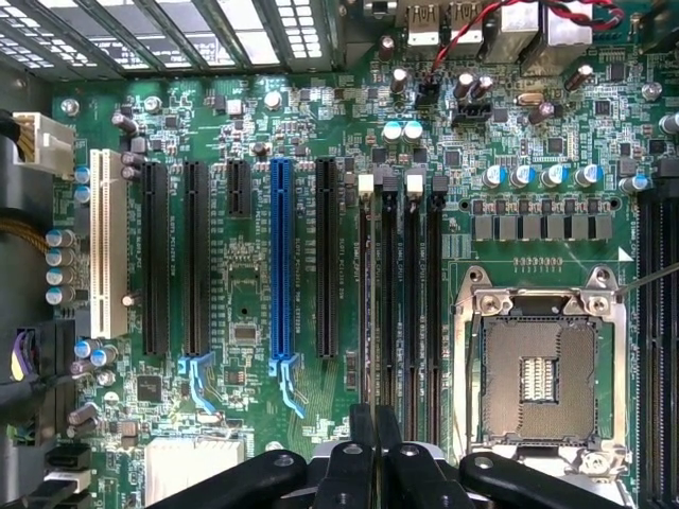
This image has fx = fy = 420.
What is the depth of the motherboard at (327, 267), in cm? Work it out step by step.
Real span ~ 27.6 cm
Endpoints: (51, 269), (650, 265)
Span in the image = sqrt((650 - 51)**2 + (269 - 265)**2) = 599 px
Distance from the camera = focal length * real span / span in the image = 420 * 27.6 / 599 = 19.4 cm
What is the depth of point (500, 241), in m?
0.191
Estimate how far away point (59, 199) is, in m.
0.203
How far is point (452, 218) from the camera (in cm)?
19.2
